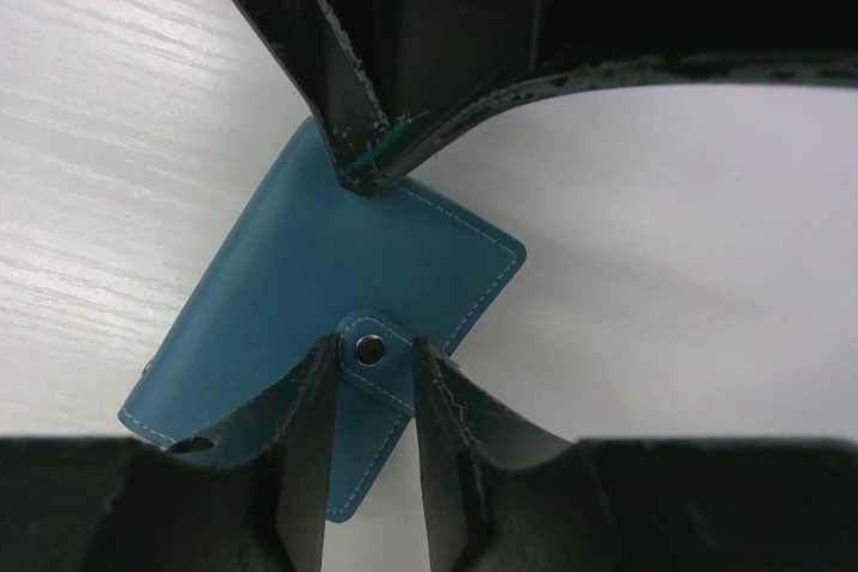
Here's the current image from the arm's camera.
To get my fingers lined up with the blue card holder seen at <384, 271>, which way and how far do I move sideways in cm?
Right by 0.3 cm
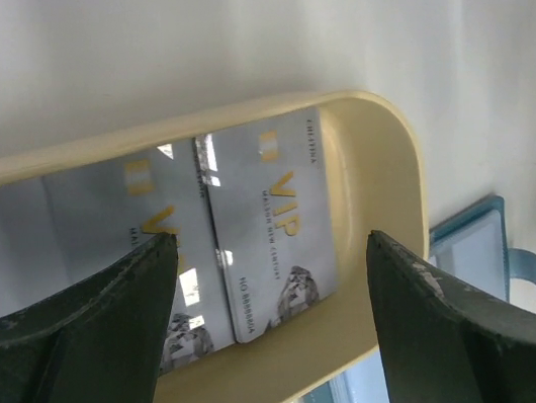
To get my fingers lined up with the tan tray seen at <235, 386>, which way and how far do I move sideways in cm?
Left by 1.3 cm
